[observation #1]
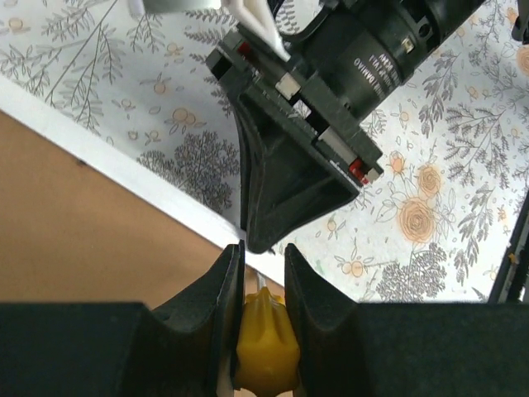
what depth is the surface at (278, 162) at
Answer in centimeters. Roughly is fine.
19
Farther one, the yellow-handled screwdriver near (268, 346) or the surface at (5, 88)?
surface at (5, 88)
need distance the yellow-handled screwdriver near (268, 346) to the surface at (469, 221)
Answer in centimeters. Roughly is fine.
32
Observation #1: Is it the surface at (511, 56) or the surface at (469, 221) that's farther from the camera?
surface at (511, 56)
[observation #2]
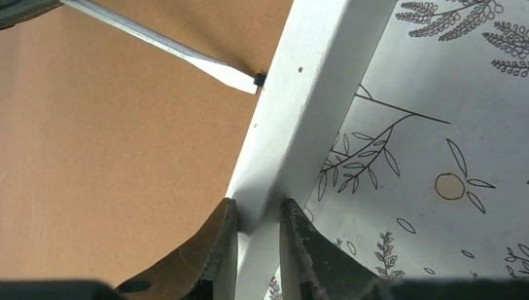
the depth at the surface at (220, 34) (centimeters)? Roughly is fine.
17
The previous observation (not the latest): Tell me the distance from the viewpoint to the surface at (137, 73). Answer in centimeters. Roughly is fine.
26
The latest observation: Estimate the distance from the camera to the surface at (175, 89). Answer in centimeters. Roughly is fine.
19
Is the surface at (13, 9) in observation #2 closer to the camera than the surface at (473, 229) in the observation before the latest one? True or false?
true
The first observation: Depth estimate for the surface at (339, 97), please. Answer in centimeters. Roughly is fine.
17
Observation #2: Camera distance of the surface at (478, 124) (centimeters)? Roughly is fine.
12
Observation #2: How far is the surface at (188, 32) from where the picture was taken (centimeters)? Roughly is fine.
18
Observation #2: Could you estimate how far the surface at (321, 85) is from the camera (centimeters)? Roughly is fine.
13
